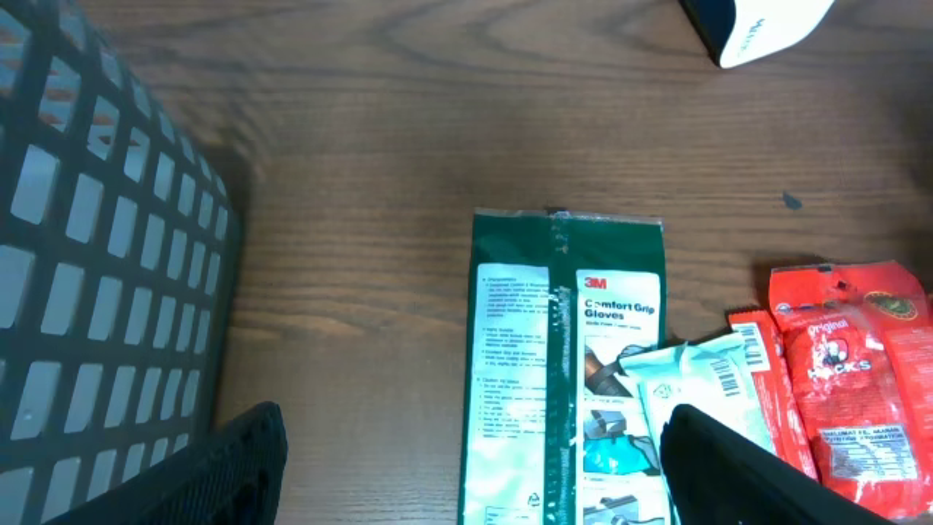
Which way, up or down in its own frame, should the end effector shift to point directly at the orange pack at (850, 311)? Down
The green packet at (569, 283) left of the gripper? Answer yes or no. No
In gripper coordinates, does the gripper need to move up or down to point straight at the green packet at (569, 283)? Down
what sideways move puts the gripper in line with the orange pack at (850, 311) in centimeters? 25 cm right
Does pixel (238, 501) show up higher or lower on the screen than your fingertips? Lower
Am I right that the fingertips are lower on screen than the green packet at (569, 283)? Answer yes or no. Yes
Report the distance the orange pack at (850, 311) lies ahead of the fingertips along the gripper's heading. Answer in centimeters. 19 cm
